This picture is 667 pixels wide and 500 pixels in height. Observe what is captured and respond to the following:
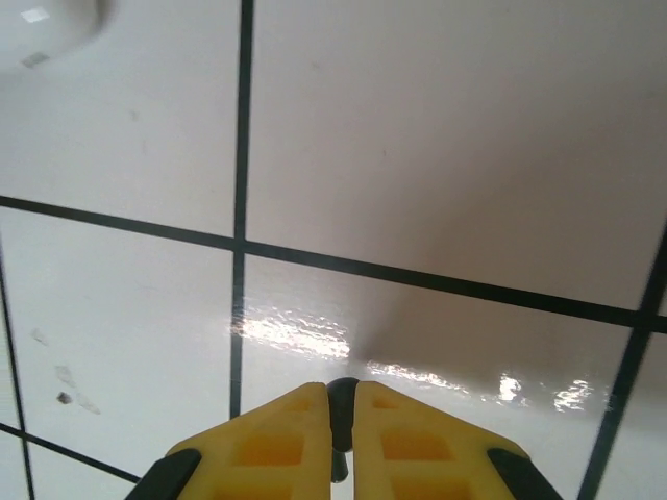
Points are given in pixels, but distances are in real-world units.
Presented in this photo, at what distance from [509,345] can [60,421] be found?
0.552 ft

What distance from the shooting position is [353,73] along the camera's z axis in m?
0.095

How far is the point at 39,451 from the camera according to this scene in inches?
6.72

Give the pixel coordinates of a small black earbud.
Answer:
(342, 411)

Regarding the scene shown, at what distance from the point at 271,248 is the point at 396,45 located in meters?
0.059

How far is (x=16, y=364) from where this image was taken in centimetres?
16.1

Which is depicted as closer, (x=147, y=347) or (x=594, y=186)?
(x=594, y=186)

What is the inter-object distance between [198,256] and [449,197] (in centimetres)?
7.3

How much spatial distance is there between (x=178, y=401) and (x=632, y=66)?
0.499 feet

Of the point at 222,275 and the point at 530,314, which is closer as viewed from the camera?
the point at 530,314

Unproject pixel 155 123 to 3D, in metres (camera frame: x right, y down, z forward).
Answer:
(-0.050, -0.037, 0.115)

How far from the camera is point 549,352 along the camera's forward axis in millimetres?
97

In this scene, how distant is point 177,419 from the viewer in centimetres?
14.1

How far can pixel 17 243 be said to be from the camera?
14.4 cm

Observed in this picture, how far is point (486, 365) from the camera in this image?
0.336 ft

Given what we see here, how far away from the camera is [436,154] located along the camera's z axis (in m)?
0.094

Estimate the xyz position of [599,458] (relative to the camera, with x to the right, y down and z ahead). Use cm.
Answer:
(6.5, 5.0, 9.9)

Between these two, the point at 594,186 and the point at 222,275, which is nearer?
the point at 594,186
